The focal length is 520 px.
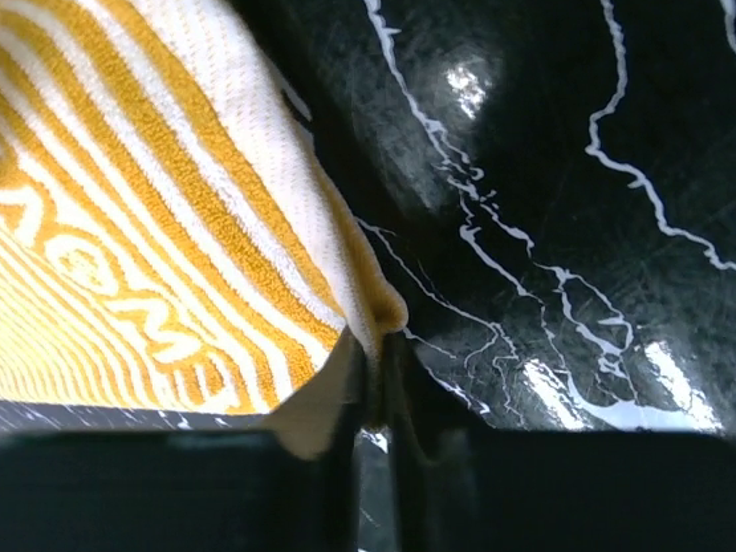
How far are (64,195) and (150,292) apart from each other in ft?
0.130

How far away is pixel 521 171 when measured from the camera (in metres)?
0.098

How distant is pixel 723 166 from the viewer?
81mm

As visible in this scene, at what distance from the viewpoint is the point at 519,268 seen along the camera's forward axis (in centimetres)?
11.3

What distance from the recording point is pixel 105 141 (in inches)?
5.31

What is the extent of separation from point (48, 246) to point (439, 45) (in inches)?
6.31

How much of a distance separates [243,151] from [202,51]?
23mm

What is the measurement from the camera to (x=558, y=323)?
0.118 meters

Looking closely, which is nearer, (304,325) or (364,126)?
(364,126)

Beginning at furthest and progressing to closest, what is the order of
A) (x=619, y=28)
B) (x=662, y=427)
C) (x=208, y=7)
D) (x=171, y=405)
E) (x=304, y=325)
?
(x=171, y=405), (x=304, y=325), (x=662, y=427), (x=208, y=7), (x=619, y=28)

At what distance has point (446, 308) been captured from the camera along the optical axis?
5.20 inches

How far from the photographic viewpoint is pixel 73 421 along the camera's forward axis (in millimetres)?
396

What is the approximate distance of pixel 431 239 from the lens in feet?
0.391

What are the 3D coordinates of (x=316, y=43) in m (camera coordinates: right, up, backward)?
(-0.010, 0.045, -0.099)

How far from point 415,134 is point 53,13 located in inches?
3.38

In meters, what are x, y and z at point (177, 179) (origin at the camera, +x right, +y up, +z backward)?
(-0.049, 0.025, -0.133)

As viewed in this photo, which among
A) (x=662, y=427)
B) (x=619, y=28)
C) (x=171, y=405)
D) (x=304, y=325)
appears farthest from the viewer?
(x=171, y=405)

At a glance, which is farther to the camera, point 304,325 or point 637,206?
point 304,325

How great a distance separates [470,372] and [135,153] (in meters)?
0.106

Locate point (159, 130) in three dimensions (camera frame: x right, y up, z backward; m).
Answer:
(-0.050, 0.035, -0.124)

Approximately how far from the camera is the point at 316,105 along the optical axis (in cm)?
10.9

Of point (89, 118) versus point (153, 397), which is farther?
point (153, 397)
